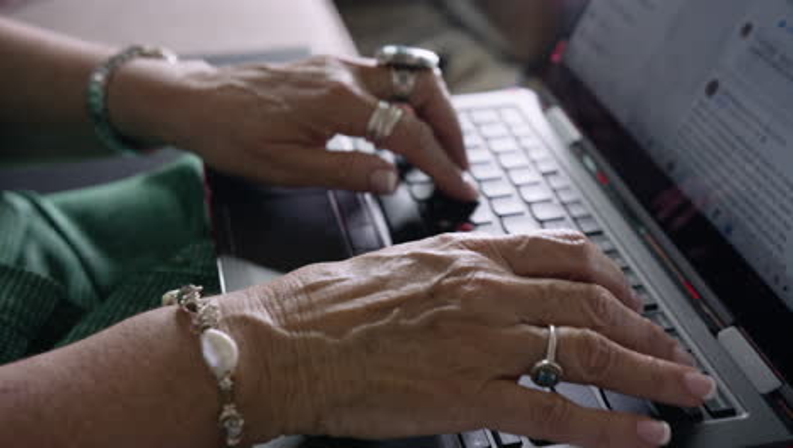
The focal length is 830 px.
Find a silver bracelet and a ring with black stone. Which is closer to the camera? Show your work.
Silver bracelet: at (100, 94), depth ≈ 45.1 cm
Ring with black stone: at (548, 365), depth ≈ 31.2 cm
Depths: 31.2 < 45.1
Closer: ring with black stone
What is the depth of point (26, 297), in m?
0.380
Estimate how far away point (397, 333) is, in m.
0.316
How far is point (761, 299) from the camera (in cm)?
35.3
